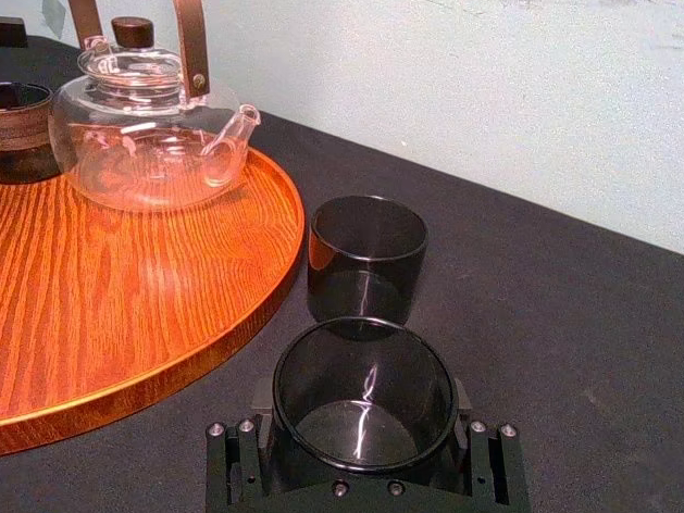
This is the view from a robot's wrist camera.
What's the 3D distance pixel <569, 127> to pixel <497, 236>? [millimeters]
Answer: They're about 121 mm apart.
depth of pixel <210, 384>
[millimeters]
Answer: I'd say 216 mm.
Which object has the greater depth, pixel <497, 236> or pixel <316, 351>?
Answer: Probably pixel <497, 236>.
If I'm looking through this camera, how far away is pixel <122, 304>? [millimeters]
Answer: I'd say 249 mm.
How far away does pixel <569, 127> sit from the point where this was shot? [millimeters]
Answer: About 375 mm from the camera.
How far is pixel <424, 325> from where the picture was taken? [millimeters]
Answer: About 263 mm.
What distance is there between pixel <454, 301> and pixel <210, 384>? [millimeters]
Answer: 160 mm or so.
